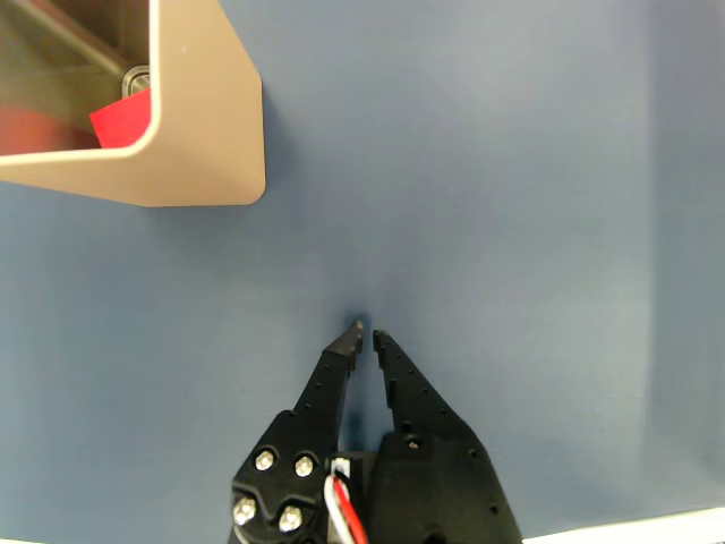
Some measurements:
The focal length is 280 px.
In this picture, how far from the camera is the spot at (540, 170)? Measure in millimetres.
About 149 mm

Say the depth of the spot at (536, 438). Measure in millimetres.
About 152 mm

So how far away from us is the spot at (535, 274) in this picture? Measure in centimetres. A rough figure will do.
About 15 cm

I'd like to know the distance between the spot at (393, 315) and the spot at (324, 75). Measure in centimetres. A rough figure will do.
About 14 cm

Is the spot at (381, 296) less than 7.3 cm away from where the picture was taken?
No

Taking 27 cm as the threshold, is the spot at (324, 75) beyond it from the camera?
No

